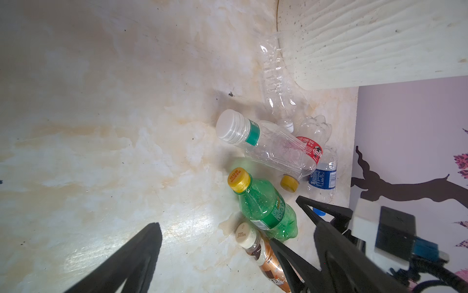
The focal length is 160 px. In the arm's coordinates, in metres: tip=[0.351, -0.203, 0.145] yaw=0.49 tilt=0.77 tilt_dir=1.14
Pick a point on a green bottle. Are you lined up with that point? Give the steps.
Green bottle: pixel (265, 209)
Going straight down, the gripper lands at: (167, 181)
Gap right in the picture ~ 0.116 m
Gap up in the picture ~ -0.045 m
Picture right, in the arm's axes = (cos(yaw), sin(yaw)) = (cos(0.49), sin(0.49)) = (0.882, 0.471)
Picture up, in the arm's axes = (-sin(yaw), cos(yaw)) = (-0.471, 0.882)
Move = gap right * picture right + gap up * picture up = 0.116 * (0.882, 0.471) + (-0.045) * (-0.471, 0.882) = (0.124, 0.015) m
Target = tip + move = (0.351, -0.203) + (0.124, 0.015) = (0.475, -0.188) m
Length of the move = sqrt(0.124**2 + 0.015**2) = 0.125 m
Lined up (within 0.02 m)? 0.125 >= 0.02, so no
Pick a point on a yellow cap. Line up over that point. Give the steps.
Yellow cap: pixel (239, 179)
Going straight down, the gripper lands at: (167, 181)
Gap right in the picture ~ 0.080 m
Gap up in the picture ~ -0.002 m
Picture right, in the arm's axes = (cos(yaw), sin(yaw)) = (cos(0.49), sin(0.49)) = (0.882, 0.471)
Picture up, in the arm's axes = (-sin(yaw), cos(yaw)) = (-0.471, 0.882)
Move = gap right * picture right + gap up * picture up = 0.080 * (0.882, 0.471) + (-0.002) * (-0.471, 0.882) = (0.072, 0.036) m
Target = tip + move = (0.351, -0.203) + (0.072, 0.036) = (0.423, -0.167) m
Length of the move = sqrt(0.072**2 + 0.036**2) = 0.080 m
Already lined up (within 0.02 m)? 0.080 >= 0.02, so no
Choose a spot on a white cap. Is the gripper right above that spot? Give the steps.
White cap: pixel (246, 233)
Going straight down, the gripper lands at: (167, 181)
Gap right in the picture ~ 0.109 m
Gap up in the picture ~ -0.090 m
Picture right, in the arm's axes = (cos(yaw), sin(yaw)) = (cos(0.49), sin(0.49)) = (0.882, 0.471)
Picture up, in the arm's axes = (-sin(yaw), cos(yaw)) = (-0.471, 0.882)
Move = gap right * picture right + gap up * picture up = 0.109 * (0.882, 0.471) + (-0.090) * (-0.471, 0.882) = (0.139, -0.028) m
Target = tip + move = (0.351, -0.203) + (0.139, -0.028) = (0.490, -0.231) m
Length of the move = sqrt(0.139**2 + (-0.028)**2) = 0.142 m
Lined up (within 0.02 m)? 0.142 >= 0.02, so no
